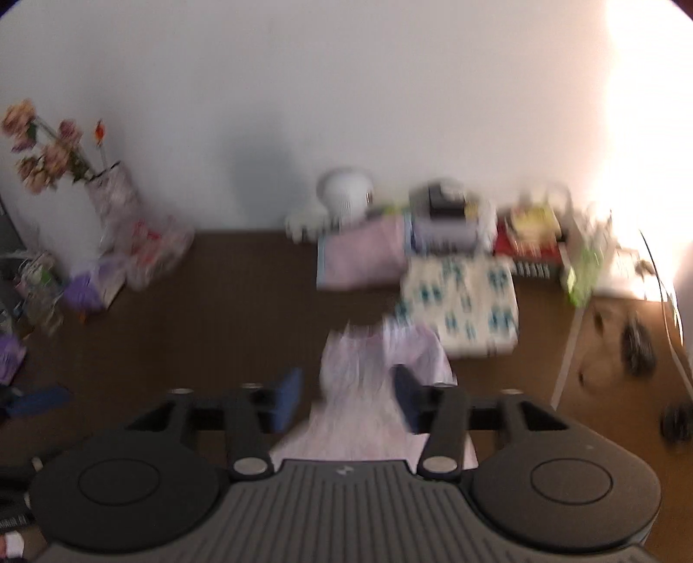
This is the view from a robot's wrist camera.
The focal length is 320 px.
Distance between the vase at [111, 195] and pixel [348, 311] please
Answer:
In the real scene, the vase at [111, 195] and pixel [348, 311] are separated by 31.3 inches, point to point.
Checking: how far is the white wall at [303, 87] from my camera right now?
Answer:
From the lens, the white wall at [303, 87] is about 19.1 inches away.
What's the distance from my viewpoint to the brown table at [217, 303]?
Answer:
The brown table at [217, 303] has a depth from the camera of 21.0 inches.
